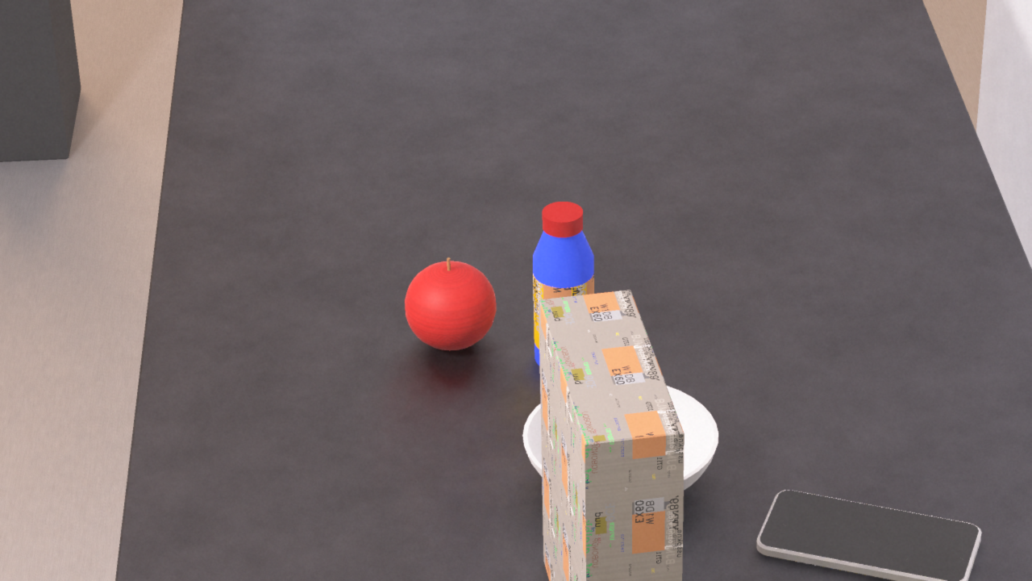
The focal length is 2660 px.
How far off is the point at (541, 38) from whoever took this picture? Reply in plain English.
Close to 8.1 ft.
How far off is the phone at (867, 539) from whoever took this picture? Reply in plain English.
Close to 6.0 ft.
How far off is the point at (576, 548) from whoever took this picture? Reply in plain English.
Close to 5.4 ft.
How far off is the box at (607, 445) from whoever took this picture? Reply in plain English.
Close to 5.2 ft.
How far off is the point at (578, 282) from whoever took this picture? Reply in plain English.
Close to 6.5 ft.
How far off is the point at (946, 521) from whoever took this picture? Reply in plain English.
Close to 6.0 ft.
How far away from the viewer does the point at (617, 474) sit? Reply in plain English.
5.2 ft or so.
